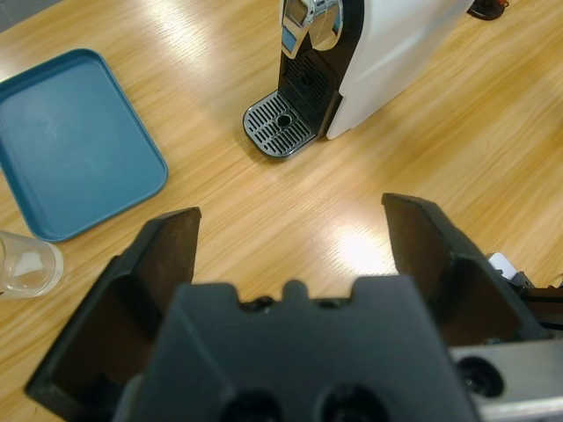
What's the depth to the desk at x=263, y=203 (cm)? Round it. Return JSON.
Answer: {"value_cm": 35}
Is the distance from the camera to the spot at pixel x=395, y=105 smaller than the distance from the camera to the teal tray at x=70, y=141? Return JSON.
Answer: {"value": false}
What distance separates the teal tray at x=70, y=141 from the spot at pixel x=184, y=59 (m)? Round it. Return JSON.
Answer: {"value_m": 0.19}
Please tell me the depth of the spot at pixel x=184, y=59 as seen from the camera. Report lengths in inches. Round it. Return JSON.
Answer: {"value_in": 15}
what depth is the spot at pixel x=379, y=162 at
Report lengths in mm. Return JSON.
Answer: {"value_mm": 381}
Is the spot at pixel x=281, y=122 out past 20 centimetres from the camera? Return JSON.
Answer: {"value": true}
